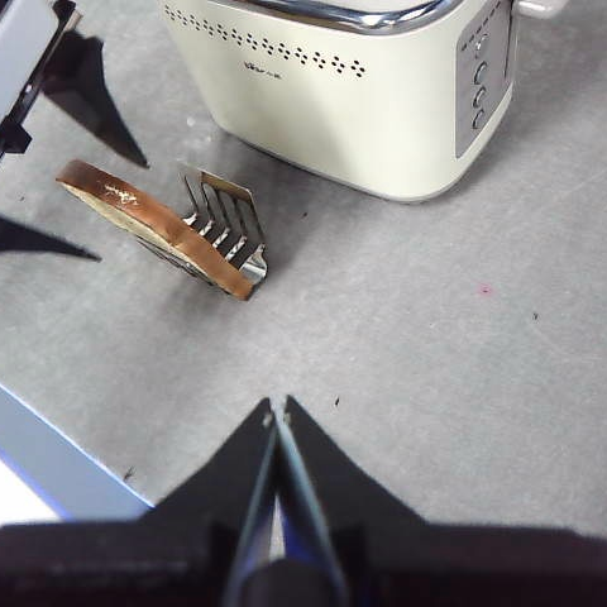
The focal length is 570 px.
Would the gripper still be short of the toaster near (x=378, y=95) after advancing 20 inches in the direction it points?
No.
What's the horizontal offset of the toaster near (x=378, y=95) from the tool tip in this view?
6.1 centimetres to the right.
